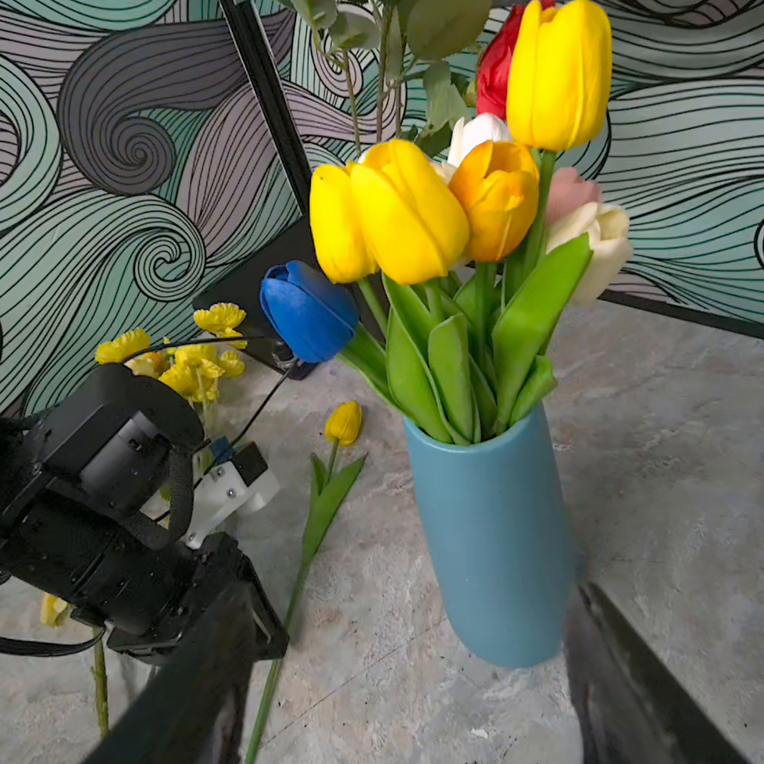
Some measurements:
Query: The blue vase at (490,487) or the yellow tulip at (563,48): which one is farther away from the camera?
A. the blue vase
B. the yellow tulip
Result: A. the blue vase
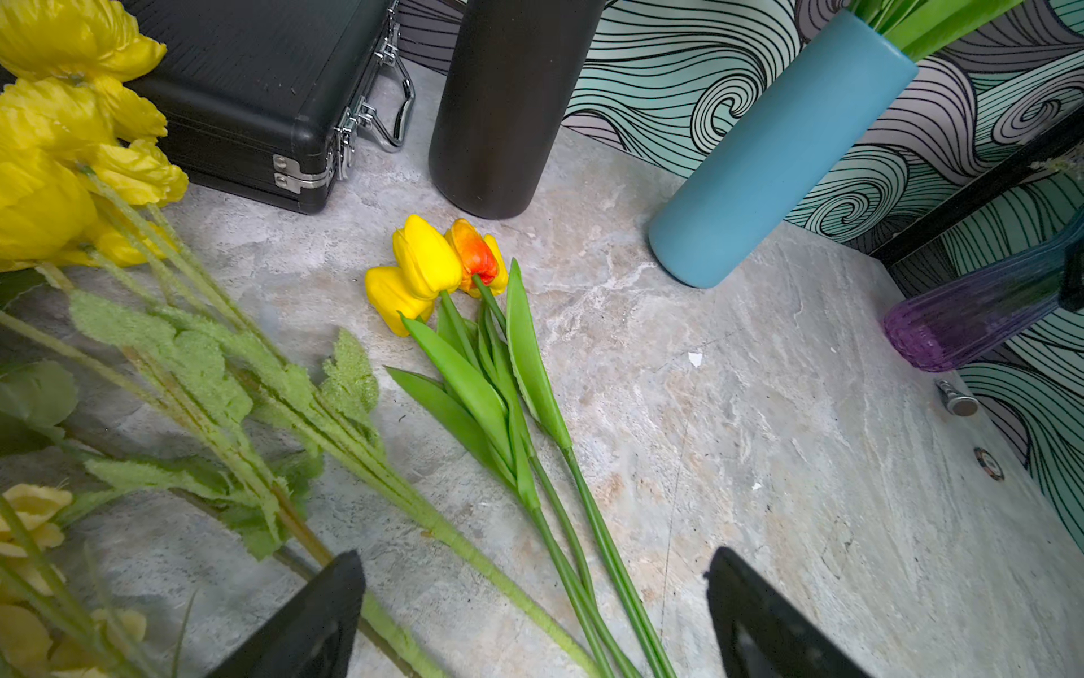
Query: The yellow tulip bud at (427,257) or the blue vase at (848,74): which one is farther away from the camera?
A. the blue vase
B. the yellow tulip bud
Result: A. the blue vase
